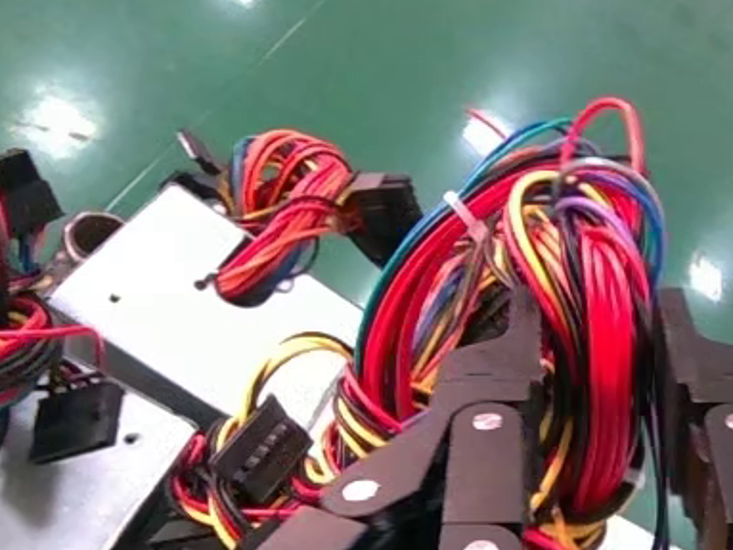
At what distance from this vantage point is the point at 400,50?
2203 millimetres

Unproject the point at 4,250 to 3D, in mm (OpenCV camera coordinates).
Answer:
(-85, -6, 224)

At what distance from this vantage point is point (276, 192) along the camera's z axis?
33.7 cm

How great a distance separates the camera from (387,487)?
0.342ft

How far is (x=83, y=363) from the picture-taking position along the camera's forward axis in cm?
23.2

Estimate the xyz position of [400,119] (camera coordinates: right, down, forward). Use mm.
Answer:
(90, -371, 2041)

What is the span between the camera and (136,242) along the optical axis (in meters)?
0.284

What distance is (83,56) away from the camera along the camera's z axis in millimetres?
1764

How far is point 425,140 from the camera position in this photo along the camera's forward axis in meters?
2.029

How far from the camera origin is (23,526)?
0.221 m

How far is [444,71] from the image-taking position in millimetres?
2230
